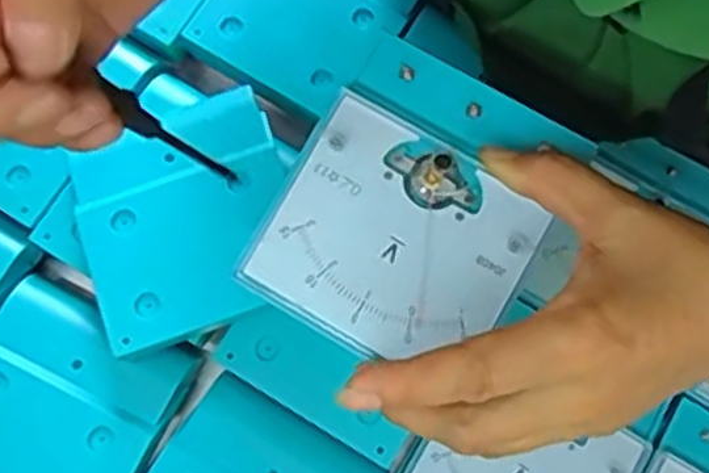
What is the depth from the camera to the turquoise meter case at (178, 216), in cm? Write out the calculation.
Edge pixels: (166, 76), (166, 346)
Physical size parallel to the image plane ≈ 13.5 cm
Size in pixels = 346 − 76 = 270 px
Focal length ≈ 890 px
Depth = focal length × physical size / size in pixels = 890 × 13.5 / 270 = 44.5 cm
